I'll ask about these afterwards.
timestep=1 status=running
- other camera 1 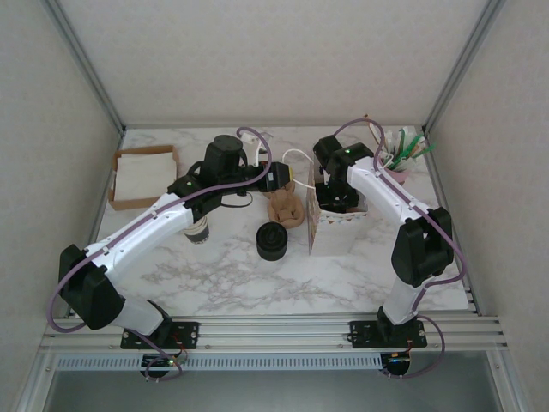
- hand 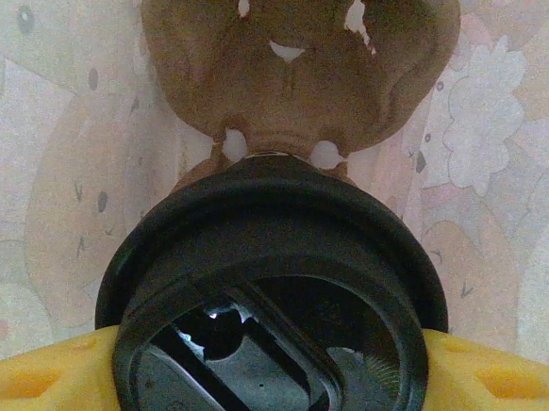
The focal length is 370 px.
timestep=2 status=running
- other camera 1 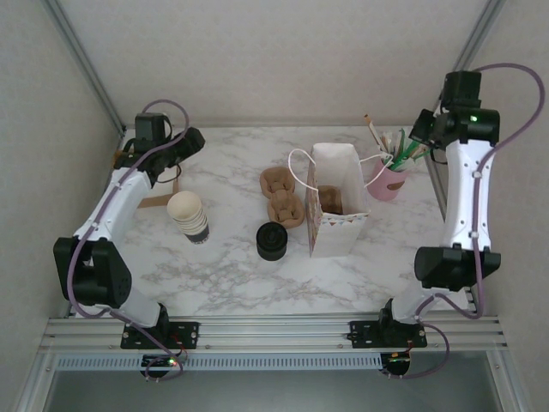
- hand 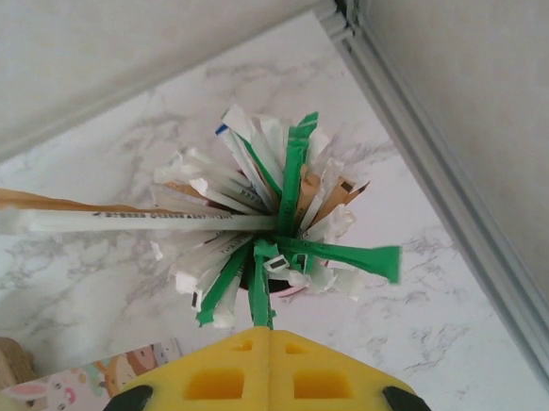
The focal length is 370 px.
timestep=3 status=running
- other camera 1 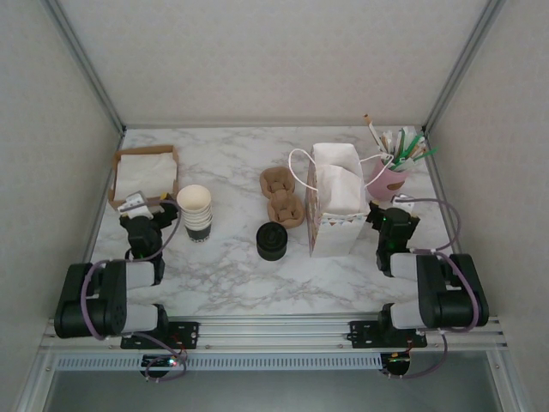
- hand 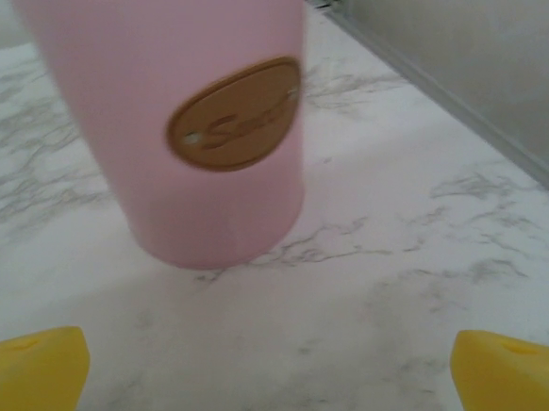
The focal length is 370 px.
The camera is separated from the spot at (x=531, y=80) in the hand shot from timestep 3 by 275 millimeters.
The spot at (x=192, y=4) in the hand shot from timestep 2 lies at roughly 450 millimeters from the camera.
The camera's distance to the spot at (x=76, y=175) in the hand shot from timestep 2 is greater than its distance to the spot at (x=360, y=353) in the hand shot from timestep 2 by 99 millimeters.
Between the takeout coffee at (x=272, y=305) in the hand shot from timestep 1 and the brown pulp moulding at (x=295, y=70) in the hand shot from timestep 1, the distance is 96 millimeters.
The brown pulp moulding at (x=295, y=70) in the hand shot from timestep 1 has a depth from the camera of 138 millimeters.
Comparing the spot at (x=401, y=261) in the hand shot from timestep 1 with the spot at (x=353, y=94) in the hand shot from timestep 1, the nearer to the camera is the spot at (x=401, y=261) in the hand shot from timestep 1.
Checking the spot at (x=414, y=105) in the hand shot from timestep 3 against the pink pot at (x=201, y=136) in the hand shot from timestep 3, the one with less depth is the pink pot at (x=201, y=136) in the hand shot from timestep 3.
